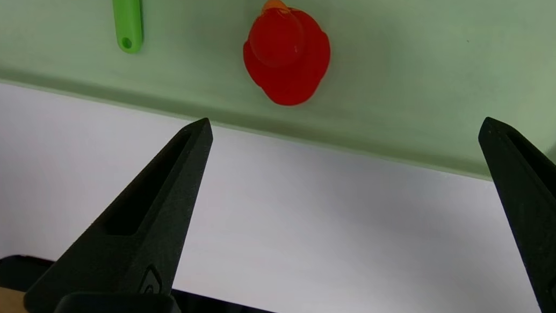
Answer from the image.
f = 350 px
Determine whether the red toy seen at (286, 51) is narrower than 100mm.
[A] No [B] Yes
B
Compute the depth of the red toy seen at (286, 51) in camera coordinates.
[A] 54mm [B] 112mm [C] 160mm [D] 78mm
C
